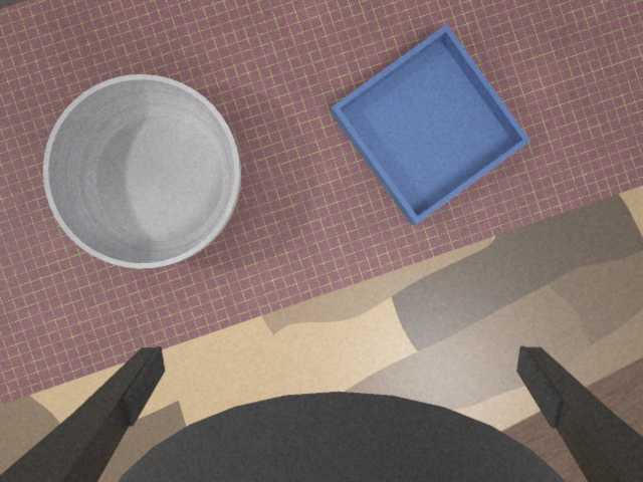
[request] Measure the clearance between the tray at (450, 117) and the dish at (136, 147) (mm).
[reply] 76
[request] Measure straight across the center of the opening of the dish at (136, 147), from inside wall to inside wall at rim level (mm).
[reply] 124
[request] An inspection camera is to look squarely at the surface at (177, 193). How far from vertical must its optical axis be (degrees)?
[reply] 0
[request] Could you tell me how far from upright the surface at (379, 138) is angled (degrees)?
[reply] 90
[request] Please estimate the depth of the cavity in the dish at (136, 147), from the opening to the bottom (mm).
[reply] 39
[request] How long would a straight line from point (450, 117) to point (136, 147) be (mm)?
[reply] 243
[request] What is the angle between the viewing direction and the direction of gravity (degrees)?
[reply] 2
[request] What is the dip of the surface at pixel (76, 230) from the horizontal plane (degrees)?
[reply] 84
